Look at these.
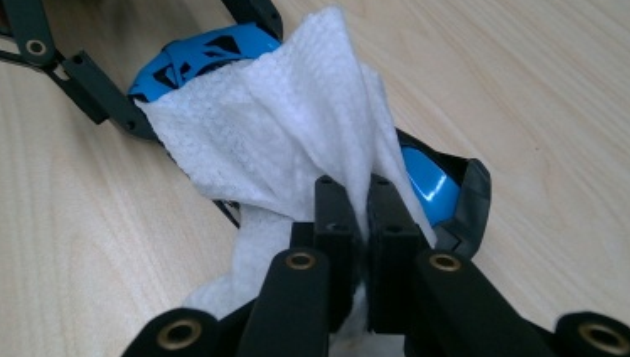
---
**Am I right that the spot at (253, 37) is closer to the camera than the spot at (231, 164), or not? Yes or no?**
no

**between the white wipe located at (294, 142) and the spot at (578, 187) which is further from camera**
the spot at (578, 187)

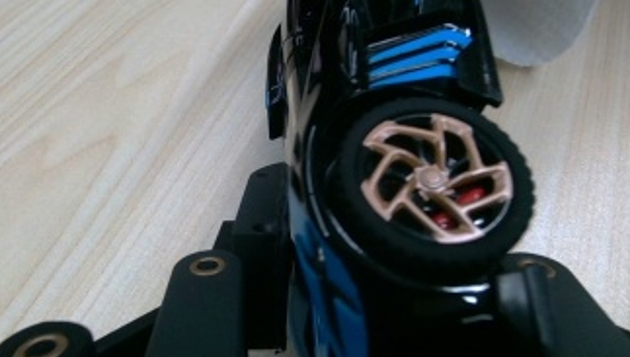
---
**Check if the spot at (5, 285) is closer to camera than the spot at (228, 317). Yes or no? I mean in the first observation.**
no

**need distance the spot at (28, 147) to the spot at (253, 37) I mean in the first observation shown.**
10.6 cm

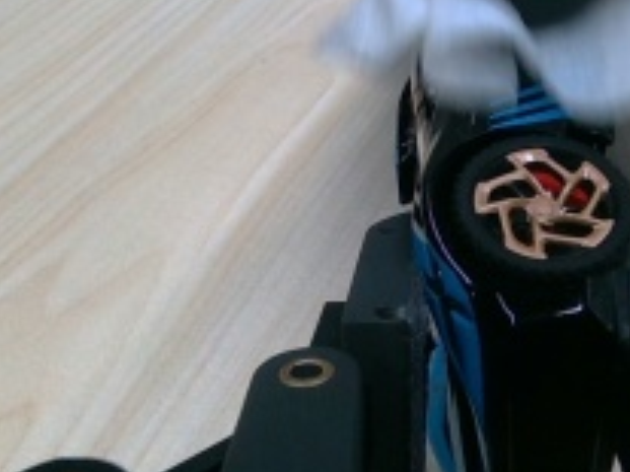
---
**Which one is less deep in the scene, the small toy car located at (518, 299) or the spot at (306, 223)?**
the small toy car located at (518, 299)

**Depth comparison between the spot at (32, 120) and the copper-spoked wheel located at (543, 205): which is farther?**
the spot at (32, 120)

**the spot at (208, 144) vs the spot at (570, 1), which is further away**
the spot at (208, 144)

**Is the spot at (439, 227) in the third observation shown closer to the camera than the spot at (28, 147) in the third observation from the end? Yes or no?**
yes

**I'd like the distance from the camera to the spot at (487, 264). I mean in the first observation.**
13.7 cm

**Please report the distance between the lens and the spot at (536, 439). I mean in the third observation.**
6.9 cm

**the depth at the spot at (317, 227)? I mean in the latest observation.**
16.5 cm

